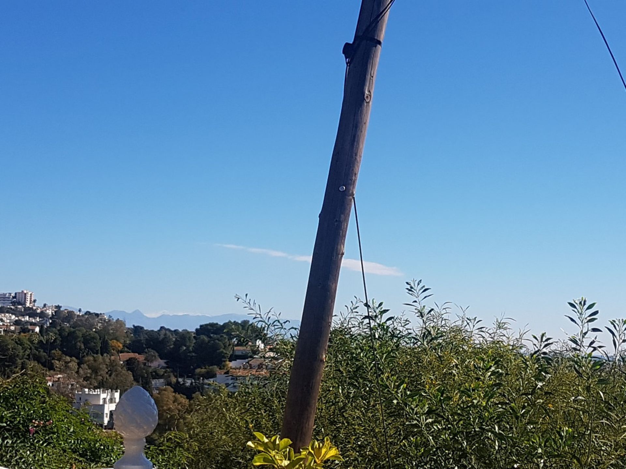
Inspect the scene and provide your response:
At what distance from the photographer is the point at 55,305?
20797mm

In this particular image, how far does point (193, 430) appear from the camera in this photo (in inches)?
118

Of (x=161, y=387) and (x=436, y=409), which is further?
(x=161, y=387)

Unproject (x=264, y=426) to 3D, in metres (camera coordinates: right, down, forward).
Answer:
(-0.20, 0.78, 2.51)

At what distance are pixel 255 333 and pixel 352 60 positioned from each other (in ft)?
4.38

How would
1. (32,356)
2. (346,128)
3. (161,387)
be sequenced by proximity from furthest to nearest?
(32,356) → (161,387) → (346,128)

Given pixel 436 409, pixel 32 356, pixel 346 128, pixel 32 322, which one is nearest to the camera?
pixel 436 409

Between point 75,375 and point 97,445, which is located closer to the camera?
point 97,445

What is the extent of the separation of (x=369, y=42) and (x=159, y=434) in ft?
9.54

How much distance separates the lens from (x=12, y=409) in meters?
5.01

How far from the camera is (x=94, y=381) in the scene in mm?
11188

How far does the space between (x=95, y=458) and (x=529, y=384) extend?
4507mm

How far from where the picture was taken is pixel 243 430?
2.52 m

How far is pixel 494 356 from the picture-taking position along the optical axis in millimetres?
2195

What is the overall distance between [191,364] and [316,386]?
6786 millimetres

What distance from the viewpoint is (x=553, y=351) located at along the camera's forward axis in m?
2.12

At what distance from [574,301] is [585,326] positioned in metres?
0.10

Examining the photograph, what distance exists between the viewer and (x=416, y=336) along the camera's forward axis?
2566 mm

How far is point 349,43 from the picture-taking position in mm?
2244

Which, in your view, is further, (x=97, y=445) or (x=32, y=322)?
(x=32, y=322)

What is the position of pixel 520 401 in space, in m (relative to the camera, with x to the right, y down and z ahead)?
(0.62, 0.50, 1.84)

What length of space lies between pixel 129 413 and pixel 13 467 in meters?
3.40

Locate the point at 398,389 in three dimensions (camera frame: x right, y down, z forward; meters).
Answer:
(0.27, 0.49, 1.96)
